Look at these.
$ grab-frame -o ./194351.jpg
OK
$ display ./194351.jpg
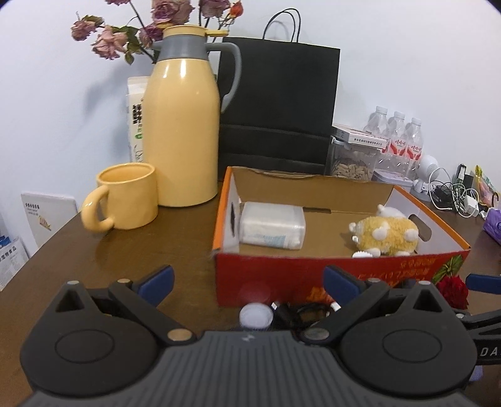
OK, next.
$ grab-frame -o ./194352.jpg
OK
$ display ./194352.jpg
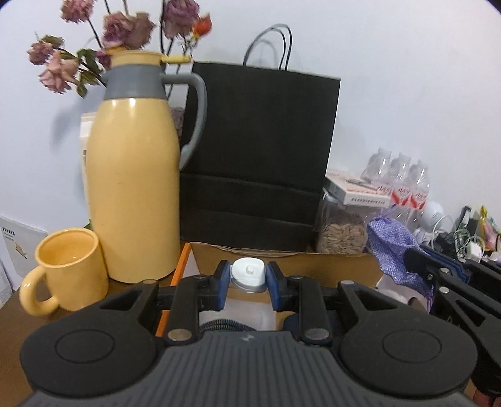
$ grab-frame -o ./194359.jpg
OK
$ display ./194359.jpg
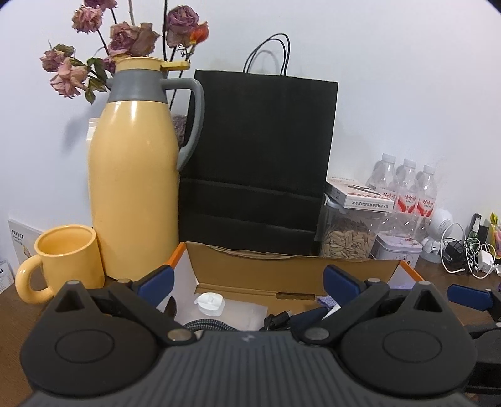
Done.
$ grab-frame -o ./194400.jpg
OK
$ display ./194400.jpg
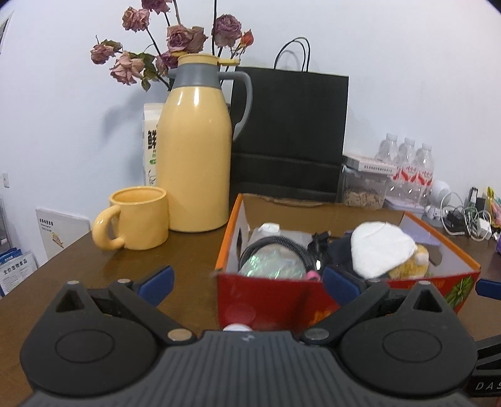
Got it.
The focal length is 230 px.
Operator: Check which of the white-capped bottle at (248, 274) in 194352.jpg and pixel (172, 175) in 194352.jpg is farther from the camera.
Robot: Looks like pixel (172, 175) in 194352.jpg.
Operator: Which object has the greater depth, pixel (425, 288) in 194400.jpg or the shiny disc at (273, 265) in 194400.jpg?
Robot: The farther one is the shiny disc at (273, 265) in 194400.jpg.
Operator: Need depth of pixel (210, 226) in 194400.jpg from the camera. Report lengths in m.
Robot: It's roughly 0.404 m from the lens.
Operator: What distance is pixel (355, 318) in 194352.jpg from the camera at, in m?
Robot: 0.067 m.
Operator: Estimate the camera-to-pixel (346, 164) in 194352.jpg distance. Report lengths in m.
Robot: 0.489 m or so.
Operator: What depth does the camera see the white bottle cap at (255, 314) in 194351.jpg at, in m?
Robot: Around 0.195 m.
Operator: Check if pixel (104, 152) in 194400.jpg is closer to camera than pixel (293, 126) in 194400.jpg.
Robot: No.
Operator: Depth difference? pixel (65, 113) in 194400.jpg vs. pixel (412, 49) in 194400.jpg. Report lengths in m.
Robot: Close to 0.185 m.
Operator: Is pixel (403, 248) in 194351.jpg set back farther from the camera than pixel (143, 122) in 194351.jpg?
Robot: No.
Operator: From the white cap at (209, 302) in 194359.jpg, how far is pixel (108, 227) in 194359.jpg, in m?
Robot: Around 0.169 m.
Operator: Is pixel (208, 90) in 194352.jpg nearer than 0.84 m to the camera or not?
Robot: Yes.
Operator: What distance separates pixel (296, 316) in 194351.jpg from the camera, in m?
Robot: Around 0.191 m.
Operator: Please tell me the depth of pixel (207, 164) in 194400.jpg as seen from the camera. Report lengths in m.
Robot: Close to 0.372 m.
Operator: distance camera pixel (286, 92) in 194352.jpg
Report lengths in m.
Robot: The camera is 0.341 m from pixel (286, 92) in 194352.jpg.
